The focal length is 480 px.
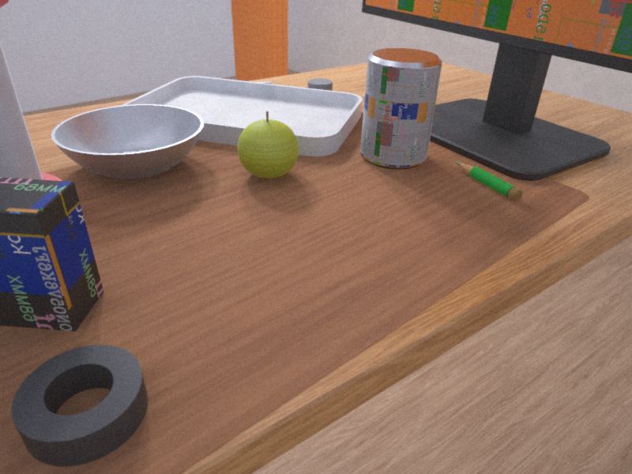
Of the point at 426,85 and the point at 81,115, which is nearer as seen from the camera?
the point at 426,85

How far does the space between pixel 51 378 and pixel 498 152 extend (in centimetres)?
47.4

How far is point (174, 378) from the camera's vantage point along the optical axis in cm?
27.0

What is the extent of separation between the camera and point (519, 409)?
4.369 ft

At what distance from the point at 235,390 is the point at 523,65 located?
0.492 meters

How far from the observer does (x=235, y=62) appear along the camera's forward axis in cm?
274.5

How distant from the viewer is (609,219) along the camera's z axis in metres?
0.436

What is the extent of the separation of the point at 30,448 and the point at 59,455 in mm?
16

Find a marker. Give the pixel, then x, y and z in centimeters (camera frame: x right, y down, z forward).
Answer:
(492, 182), at (17.4, -5.4, 47.3)

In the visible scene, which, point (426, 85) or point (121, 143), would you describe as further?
point (121, 143)

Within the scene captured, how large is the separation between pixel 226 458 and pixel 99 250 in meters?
0.211

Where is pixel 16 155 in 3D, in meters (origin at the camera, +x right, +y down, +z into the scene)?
(-0.220, -0.060, 0.354)

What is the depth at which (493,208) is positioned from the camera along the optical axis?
0.447 metres

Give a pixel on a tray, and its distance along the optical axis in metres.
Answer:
(253, 105), 0.675 metres

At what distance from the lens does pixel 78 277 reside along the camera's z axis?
0.974 ft

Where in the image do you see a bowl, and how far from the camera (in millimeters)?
(129,137), 535 millimeters

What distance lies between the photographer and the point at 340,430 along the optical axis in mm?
1260

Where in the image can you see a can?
(399,107)

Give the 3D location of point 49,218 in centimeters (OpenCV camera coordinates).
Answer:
(-14.6, -1.0, 26.3)

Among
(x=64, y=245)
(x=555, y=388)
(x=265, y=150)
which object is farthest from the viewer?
(x=555, y=388)

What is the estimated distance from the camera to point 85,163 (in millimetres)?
438
